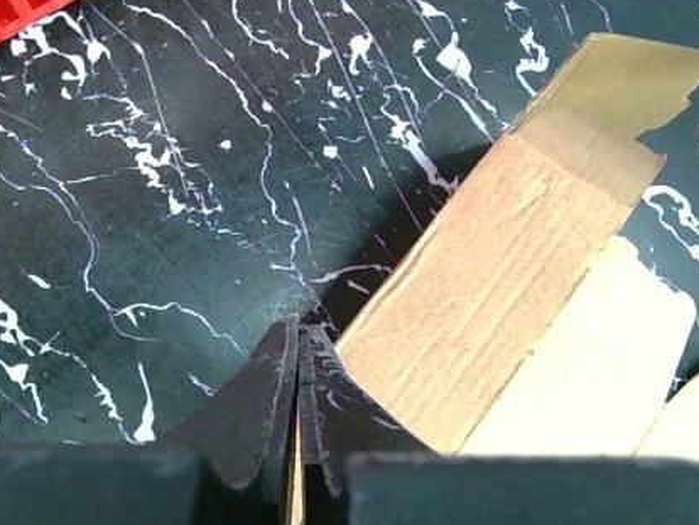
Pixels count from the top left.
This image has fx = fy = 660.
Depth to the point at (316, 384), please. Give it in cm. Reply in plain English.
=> Roughly 10.3cm from the viewpoint.
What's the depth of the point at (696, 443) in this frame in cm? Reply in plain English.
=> I'd say 32.5cm.
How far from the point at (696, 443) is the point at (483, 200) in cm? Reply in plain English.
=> That's roughly 19.1cm.
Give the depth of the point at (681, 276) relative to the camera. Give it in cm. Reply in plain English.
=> Close to 34.1cm.
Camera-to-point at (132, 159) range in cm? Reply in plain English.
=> That's 29.1cm.
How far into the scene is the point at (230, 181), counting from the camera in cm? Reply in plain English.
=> Roughly 29.9cm from the viewpoint.
